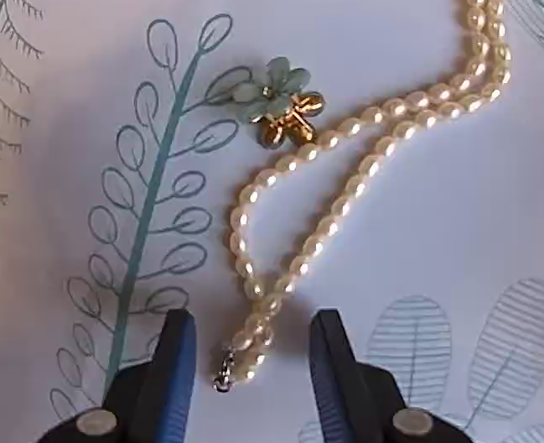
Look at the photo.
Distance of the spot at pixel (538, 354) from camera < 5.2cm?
no
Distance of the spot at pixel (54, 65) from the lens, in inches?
about 6.0in
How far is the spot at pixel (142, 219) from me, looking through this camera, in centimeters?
about 14.4cm
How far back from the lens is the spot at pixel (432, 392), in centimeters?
about 12.7cm
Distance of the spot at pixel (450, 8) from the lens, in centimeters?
about 12.8cm
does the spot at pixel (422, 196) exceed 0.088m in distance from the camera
yes
